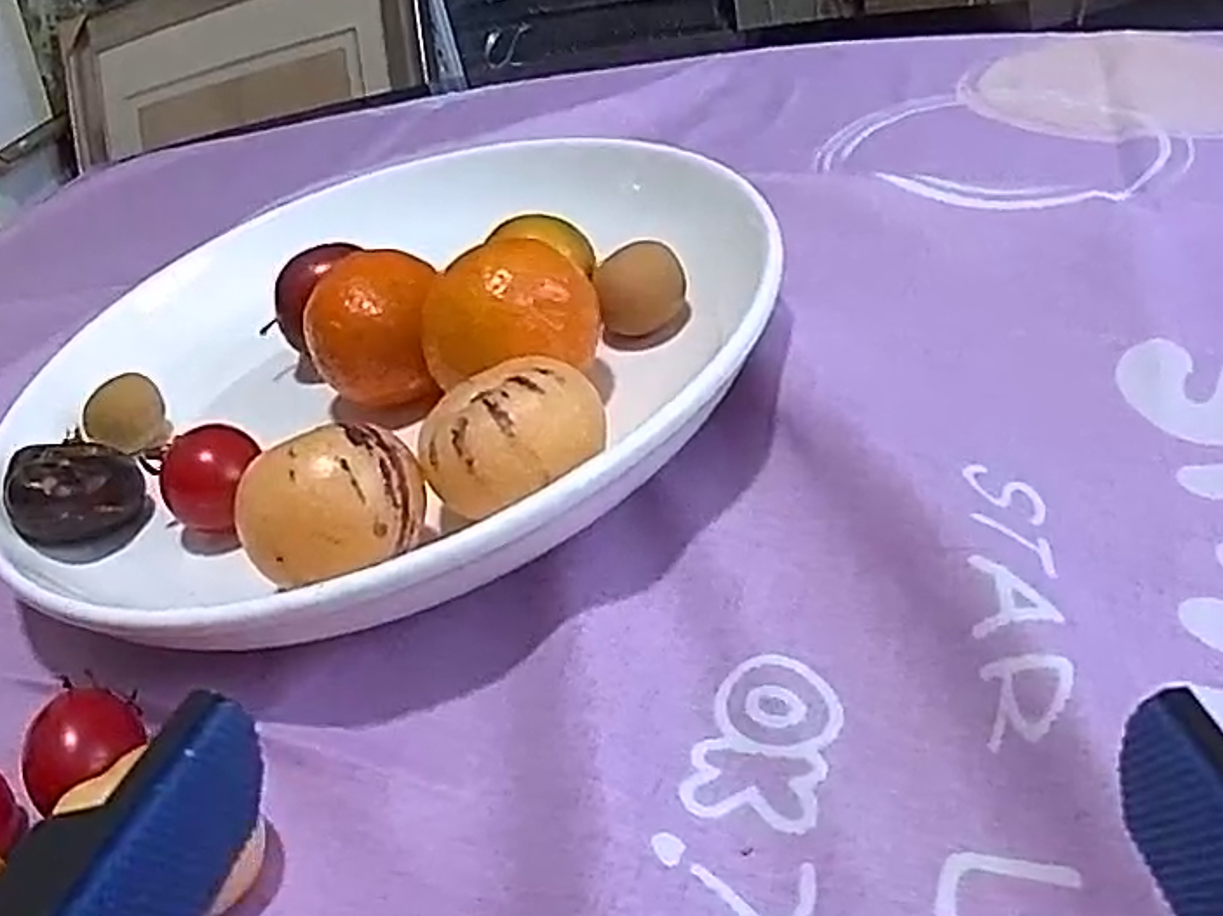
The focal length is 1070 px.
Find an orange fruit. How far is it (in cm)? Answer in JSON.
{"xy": [506, 302], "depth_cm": 27.0}
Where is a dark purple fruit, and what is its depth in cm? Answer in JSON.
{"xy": [70, 490], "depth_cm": 26.3}
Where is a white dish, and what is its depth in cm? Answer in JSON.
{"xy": [195, 324], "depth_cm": 37.5}
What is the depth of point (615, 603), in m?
0.237
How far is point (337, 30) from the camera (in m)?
1.307
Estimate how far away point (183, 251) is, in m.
0.518
